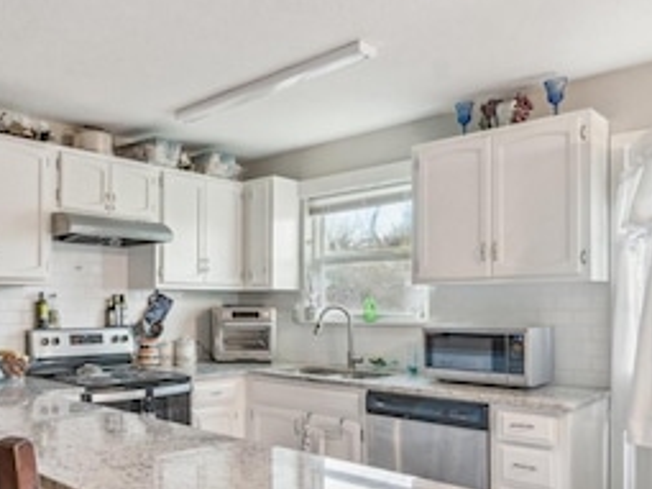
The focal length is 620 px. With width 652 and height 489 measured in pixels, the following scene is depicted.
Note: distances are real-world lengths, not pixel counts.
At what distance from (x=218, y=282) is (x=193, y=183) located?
709 millimetres

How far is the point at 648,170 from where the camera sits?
315 cm

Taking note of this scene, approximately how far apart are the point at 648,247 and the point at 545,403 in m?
0.89

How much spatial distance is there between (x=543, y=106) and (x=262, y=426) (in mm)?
2316

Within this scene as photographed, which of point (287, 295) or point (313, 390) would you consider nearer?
point (313, 390)

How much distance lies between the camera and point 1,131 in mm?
3135

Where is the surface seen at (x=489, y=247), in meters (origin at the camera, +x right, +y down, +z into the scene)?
(0.74, 0.04, 3.53)

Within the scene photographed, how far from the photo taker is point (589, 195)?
3368 millimetres

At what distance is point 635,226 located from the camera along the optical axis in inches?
127

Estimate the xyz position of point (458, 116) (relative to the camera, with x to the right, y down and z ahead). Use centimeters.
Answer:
(62, -66, 378)

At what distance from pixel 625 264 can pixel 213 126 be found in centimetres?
230

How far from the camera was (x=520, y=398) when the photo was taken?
3131 millimetres

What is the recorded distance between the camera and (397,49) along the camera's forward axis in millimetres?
3082

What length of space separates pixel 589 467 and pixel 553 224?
1.13 meters

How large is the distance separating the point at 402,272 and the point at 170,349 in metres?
1.59

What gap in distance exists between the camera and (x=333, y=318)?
441 centimetres

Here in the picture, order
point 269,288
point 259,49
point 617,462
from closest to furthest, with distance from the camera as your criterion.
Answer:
1. point 259,49
2. point 617,462
3. point 269,288

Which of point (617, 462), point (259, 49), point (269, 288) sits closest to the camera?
point (259, 49)

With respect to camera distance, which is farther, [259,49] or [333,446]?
[333,446]

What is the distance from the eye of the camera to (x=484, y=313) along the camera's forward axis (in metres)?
3.89

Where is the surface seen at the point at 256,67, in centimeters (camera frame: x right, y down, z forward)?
(-38, -84, 312)

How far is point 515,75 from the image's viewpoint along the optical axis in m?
3.57
